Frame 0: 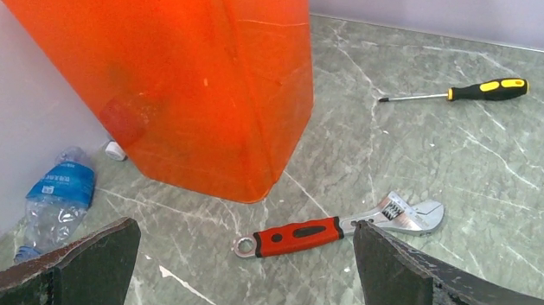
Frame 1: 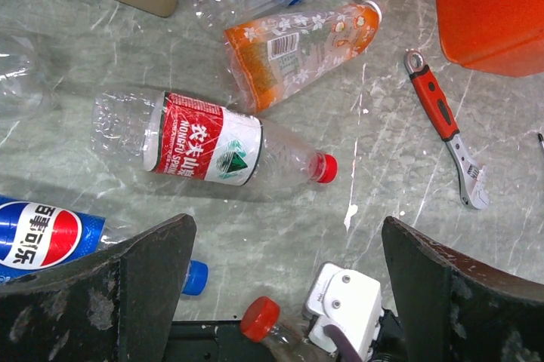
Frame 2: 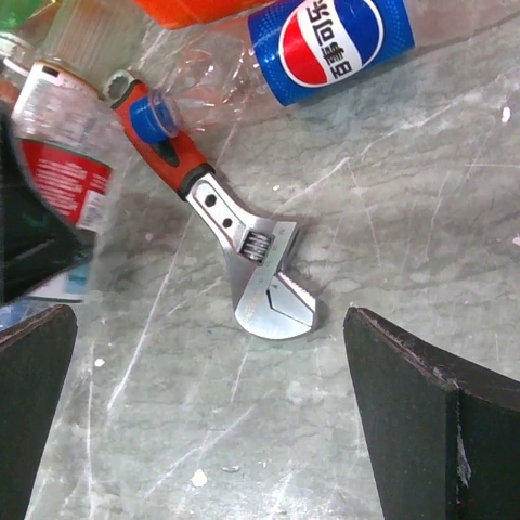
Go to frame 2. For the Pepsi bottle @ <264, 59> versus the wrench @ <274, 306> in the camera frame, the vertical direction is up.
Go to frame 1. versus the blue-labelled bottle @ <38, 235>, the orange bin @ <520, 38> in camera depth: farther
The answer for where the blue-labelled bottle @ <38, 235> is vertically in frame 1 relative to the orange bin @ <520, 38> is down.
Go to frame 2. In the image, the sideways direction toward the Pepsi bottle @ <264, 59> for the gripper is right.
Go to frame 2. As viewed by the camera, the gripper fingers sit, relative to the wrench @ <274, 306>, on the left.
